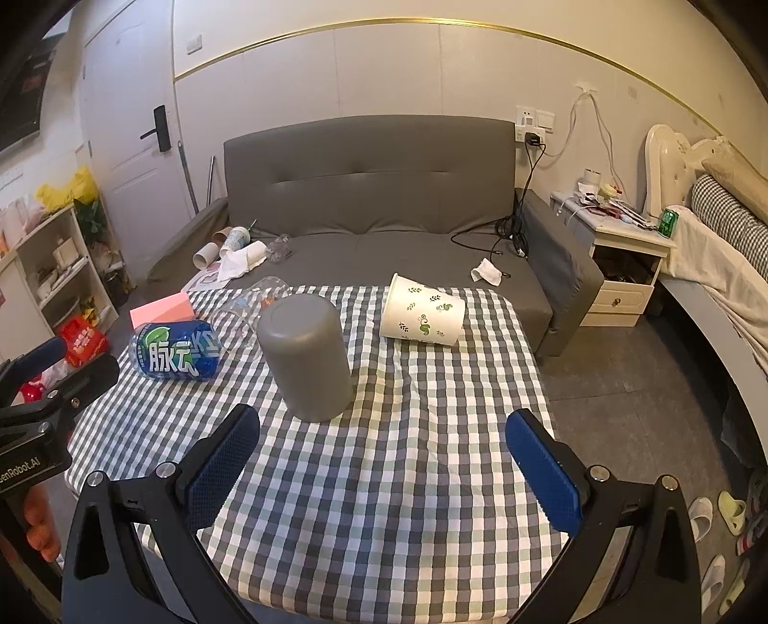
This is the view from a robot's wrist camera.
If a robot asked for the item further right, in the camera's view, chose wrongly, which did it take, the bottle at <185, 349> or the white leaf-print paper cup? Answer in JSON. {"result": "the bottle"}
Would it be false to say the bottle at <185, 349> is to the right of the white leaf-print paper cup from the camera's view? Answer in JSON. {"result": "yes"}
